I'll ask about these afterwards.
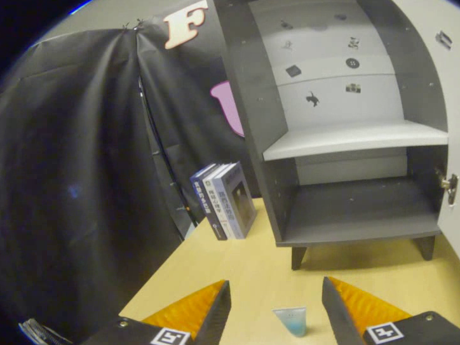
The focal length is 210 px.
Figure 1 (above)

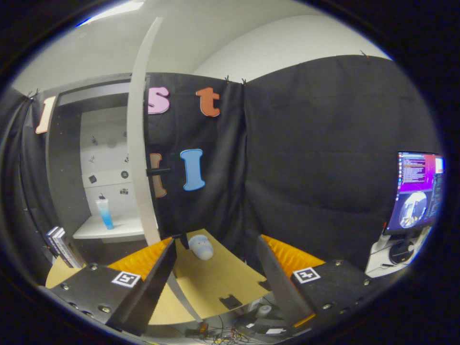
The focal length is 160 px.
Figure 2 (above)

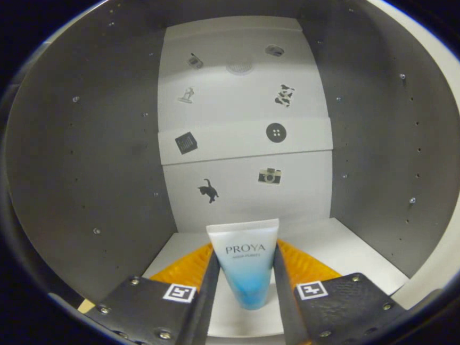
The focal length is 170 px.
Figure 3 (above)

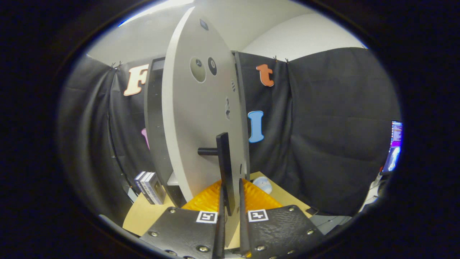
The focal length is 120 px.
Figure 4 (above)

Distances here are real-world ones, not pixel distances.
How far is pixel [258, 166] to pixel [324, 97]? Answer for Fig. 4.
It's about 105.6 centimetres.
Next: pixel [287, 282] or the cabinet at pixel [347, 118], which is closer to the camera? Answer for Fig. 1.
Pixel [287, 282], it seems.
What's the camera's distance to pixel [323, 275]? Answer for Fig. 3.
It's roughly 7.1 centimetres from the lens.
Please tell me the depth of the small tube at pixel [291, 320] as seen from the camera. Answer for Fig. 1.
21.4 centimetres or so.
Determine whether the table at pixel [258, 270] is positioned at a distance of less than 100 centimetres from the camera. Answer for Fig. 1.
Yes
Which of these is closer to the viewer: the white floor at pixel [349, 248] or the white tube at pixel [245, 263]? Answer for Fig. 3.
The white tube is nearer.
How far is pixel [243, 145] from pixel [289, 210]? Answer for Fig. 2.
They're about 71.1 centimetres apart.
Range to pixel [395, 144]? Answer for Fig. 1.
It's about 26.9 centimetres away.
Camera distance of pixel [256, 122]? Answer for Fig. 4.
The depth is 109.6 centimetres.
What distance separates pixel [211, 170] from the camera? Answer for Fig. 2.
It's roughly 121.8 centimetres from the lens.
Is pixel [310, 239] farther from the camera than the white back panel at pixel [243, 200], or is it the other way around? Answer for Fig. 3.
The white back panel at pixel [243, 200] is farther.
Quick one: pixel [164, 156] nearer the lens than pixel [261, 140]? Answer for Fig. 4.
Yes
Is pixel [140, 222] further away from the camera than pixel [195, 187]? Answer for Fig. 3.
No
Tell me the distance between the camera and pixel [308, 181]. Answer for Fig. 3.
Approximately 33.6 centimetres.
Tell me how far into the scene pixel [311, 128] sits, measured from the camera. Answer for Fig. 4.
Close to 100.1 centimetres.
